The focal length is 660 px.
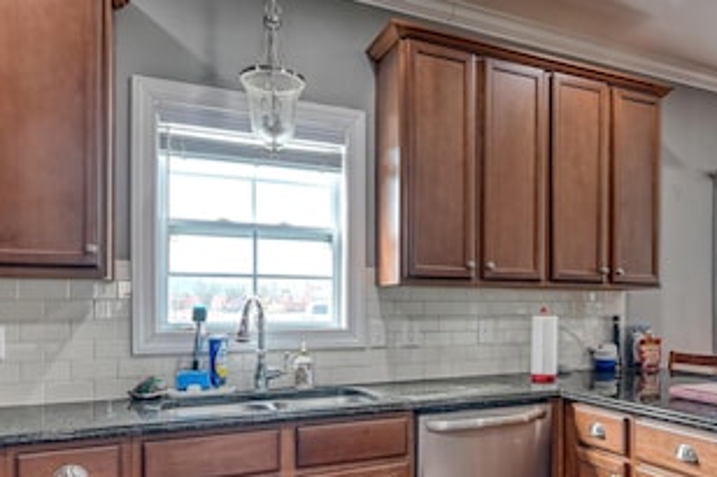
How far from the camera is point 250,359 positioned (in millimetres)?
2889

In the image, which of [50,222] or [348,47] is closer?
[50,222]

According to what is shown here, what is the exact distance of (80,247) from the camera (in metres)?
2.42

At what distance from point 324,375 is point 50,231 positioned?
4.02 ft

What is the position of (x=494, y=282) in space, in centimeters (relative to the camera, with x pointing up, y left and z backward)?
(-21, -64, -297)

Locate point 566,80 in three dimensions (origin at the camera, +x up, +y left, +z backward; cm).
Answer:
(77, -104, -320)

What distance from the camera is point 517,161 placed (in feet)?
10.0

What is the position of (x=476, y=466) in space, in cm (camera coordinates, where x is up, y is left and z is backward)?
(-92, -47, -251)

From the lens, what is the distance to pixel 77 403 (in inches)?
103

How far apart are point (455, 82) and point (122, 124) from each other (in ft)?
4.53

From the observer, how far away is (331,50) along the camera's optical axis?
319 centimetres

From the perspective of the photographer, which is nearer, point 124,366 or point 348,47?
point 124,366

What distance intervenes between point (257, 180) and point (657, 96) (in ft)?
7.00

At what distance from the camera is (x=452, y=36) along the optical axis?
2.98 meters

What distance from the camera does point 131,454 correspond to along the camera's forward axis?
7.01ft

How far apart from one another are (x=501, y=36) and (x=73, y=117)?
212 centimetres

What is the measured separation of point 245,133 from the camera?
3.02 m

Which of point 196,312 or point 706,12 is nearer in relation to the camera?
point 196,312

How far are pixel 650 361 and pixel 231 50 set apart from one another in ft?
8.62

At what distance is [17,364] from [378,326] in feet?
4.67

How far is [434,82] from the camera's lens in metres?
2.96
